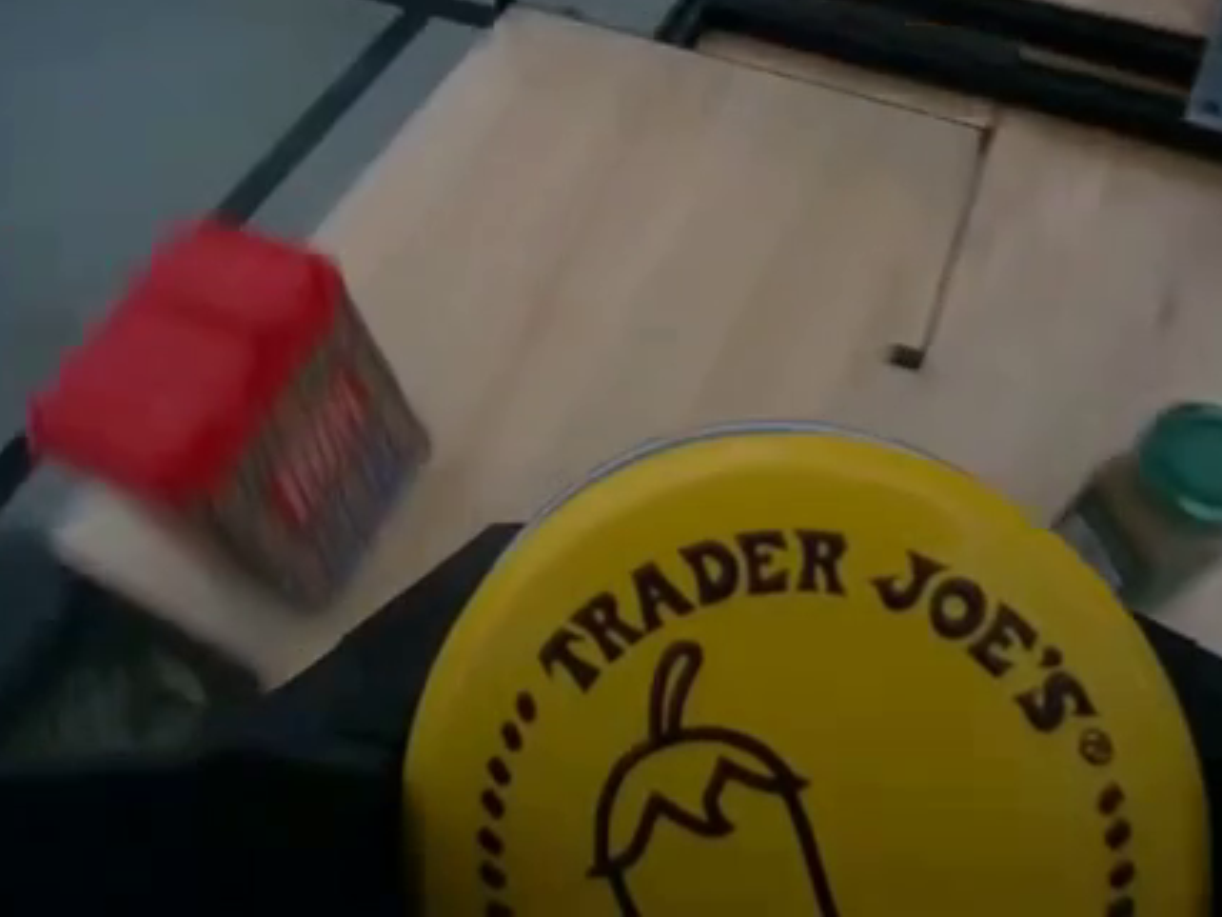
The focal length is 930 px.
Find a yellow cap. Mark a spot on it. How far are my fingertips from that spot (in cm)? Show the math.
Where the fingertips would meet: at (745, 572), depth ≈ 11.0 cm
Yellow cap: at (798, 701), depth ≈ 5.7 cm
Ahead = object depth - fingertip depth = 5.7 - 11.0 = -5.3 cm
Right of the fingertips ≈ -0.2 cm
Down from the fingertips ≈ -0.1 cm
Distance = √(ahead² + right² + down²) = √((-5.3)² + (-0.2)² + (-0.1)²) = 5.3 cm
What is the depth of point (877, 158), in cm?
31.9
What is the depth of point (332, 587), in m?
0.24
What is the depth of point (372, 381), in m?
0.23
